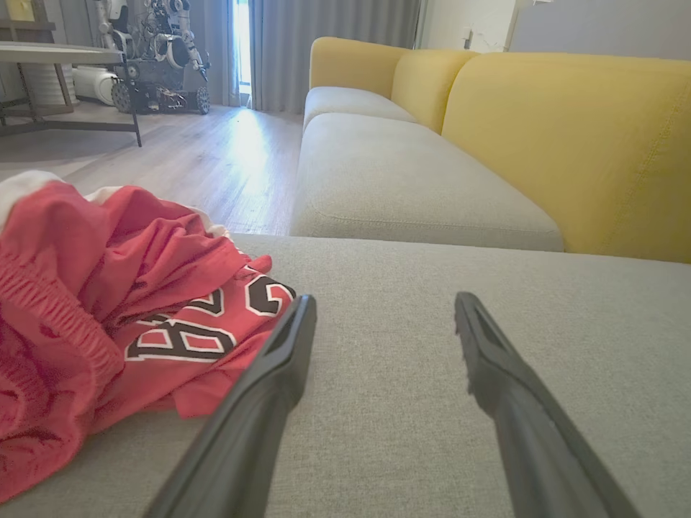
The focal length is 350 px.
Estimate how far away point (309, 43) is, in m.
3.184
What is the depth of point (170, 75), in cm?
272.2
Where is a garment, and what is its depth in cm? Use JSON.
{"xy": [66, 316], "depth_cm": 15.5}
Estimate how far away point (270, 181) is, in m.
1.711
